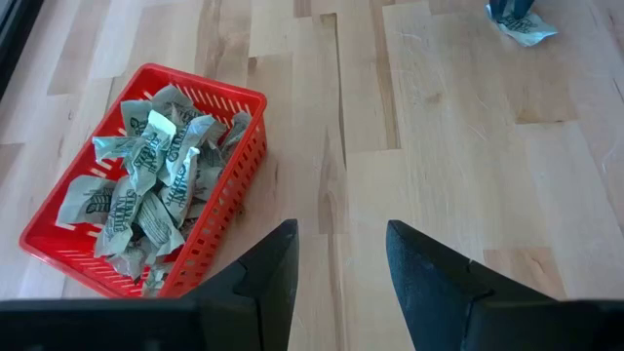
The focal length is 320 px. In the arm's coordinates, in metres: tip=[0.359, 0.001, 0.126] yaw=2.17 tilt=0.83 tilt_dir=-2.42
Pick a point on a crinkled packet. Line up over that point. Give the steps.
Crinkled packet: pixel (85, 208)
Going straight down, the gripper lands at: (354, 285)
Error right in the picture ~ -0.175 m
Error up in the picture ~ 0.046 m
Picture right, in the arm's axes = (cos(yaw), sin(yaw)) = (cos(2.17), sin(2.17)) = (-0.564, 0.826)
Picture up, in the arm's axes = (-sin(yaw), cos(yaw)) = (-0.826, -0.564)
Move = error right * picture right + error up * picture up = -0.175 * (-0.564, 0.826) + 0.046 * (-0.826, -0.564) = (0.061, -0.170) m
Goal = tip + move = (0.359, 0.001) + (0.061, -0.170) = (0.420, -0.169) m
Distance to move = sqrt(0.061**2 + (-0.170)**2) = 0.181 m
Lined up before the move (within 0.02 m)? 0.181 >= 0.02, so no
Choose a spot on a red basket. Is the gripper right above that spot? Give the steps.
Red basket: pixel (59, 243)
Going straight down, the gripper lands at: (354, 285)
Error right in the picture ~ -0.195 m
Error up in the picture ~ 0.025 m
Picture right, in the arm's axes = (cos(yaw), sin(yaw)) = (cos(2.17), sin(2.17)) = (-0.564, 0.826)
Picture up, in the arm's axes = (-sin(yaw), cos(yaw)) = (-0.826, -0.564)
Move = error right * picture right + error up * picture up = -0.195 * (-0.564, 0.826) + 0.025 * (-0.826, -0.564) = (0.089, -0.175) m
Goal = tip + move = (0.359, 0.001) + (0.089, -0.175) = (0.448, -0.174) m
Distance to move = sqrt(0.089**2 + (-0.175)**2) = 0.196 m
Lined up (within 0.02 m)? 0.196 >= 0.02, so no
